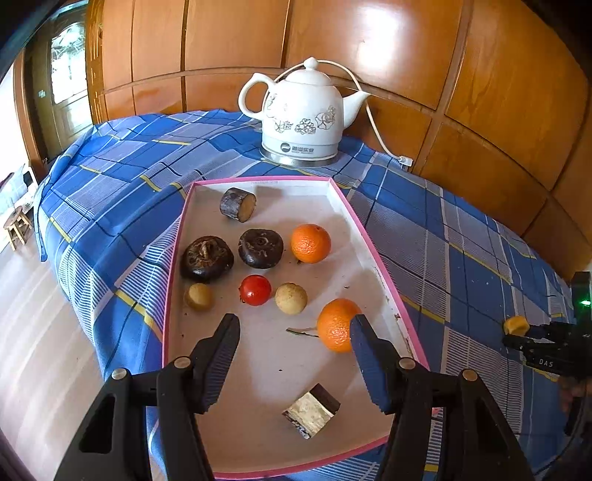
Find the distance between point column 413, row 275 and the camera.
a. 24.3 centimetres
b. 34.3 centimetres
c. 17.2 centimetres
a.

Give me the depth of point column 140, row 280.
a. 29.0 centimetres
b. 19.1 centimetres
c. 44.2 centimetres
b.

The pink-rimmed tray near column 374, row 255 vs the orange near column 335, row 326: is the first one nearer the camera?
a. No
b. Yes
a.

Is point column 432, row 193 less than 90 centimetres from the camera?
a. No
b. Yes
b.

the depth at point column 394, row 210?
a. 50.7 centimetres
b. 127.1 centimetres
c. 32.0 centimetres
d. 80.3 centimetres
c.

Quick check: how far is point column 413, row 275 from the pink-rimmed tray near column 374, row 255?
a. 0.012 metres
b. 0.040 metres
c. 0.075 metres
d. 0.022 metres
c.

